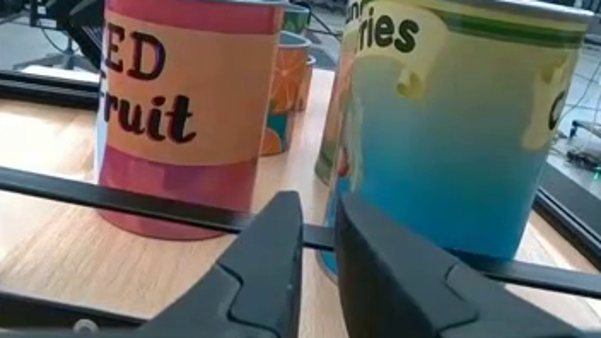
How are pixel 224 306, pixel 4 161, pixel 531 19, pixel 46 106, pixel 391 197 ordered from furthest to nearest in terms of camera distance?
pixel 46 106
pixel 4 161
pixel 391 197
pixel 531 19
pixel 224 306

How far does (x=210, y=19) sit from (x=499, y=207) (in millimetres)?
103

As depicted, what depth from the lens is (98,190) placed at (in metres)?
0.146

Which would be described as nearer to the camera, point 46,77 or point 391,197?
point 391,197

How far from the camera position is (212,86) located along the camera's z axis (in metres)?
0.178

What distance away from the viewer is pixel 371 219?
0.093 m

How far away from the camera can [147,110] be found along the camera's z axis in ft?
0.586

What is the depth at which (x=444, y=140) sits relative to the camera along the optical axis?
6.18 inches

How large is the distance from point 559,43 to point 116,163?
0.142 metres

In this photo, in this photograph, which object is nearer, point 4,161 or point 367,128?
point 367,128

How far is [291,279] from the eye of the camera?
72mm

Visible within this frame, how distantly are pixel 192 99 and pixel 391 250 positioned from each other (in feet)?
0.371

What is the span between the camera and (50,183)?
14.1 centimetres

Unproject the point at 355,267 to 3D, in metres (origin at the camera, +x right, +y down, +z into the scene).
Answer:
(0.009, 0.016, 0.093)

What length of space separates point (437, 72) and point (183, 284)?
0.315 feet

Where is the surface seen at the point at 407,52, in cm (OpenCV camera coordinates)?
(3.0, -3.3, 15.6)

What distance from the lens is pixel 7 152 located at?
56.8cm

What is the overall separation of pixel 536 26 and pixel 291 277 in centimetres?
10.9

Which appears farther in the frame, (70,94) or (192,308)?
(70,94)

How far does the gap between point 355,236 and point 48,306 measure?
0.100 m

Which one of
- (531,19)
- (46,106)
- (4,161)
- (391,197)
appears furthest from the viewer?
(46,106)

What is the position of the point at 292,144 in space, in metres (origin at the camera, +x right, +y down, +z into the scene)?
(-0.005, -0.015, 0.319)

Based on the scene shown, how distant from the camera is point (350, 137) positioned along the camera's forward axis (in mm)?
179
